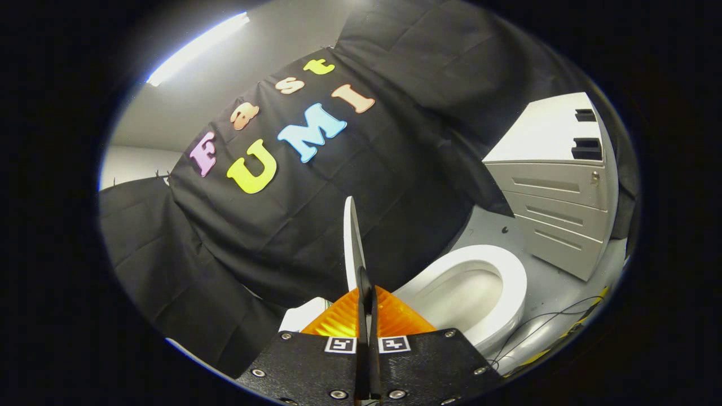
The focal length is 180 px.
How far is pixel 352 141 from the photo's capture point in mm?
1014

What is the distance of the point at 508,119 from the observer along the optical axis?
1.972 feet

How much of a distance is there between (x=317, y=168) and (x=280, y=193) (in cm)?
27.1

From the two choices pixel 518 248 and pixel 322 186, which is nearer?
pixel 518 248

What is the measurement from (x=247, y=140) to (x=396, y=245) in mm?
1214

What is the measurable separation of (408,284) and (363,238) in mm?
548

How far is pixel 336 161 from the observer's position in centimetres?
100.4

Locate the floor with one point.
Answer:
[555, 282]

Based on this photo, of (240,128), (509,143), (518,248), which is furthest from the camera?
(240,128)

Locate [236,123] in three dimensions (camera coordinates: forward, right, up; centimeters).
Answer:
(92.3, -92.4, 70.8)

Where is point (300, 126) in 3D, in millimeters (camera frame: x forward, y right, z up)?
(971, -404, 587)

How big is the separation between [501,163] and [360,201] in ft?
2.470

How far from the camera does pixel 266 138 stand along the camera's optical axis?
0.949 m

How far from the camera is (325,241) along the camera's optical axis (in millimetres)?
989

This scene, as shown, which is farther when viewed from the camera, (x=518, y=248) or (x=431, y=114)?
(x=431, y=114)

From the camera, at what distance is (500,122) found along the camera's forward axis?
2.142ft

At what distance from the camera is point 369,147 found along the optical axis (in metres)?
1.029

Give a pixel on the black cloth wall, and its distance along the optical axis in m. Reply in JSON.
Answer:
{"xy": [237, 237], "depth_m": 0.903}

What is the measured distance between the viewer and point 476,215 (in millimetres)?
1119

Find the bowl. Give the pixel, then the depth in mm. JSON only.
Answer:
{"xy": [462, 295], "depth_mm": 410}
